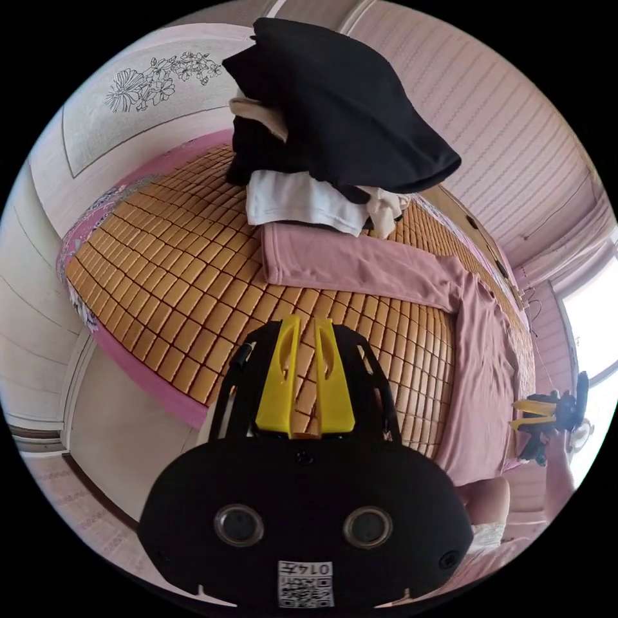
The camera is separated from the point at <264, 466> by 1.7 in.
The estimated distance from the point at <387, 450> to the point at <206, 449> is 2.3 in.
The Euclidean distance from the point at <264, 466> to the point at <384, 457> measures 1.5 in.
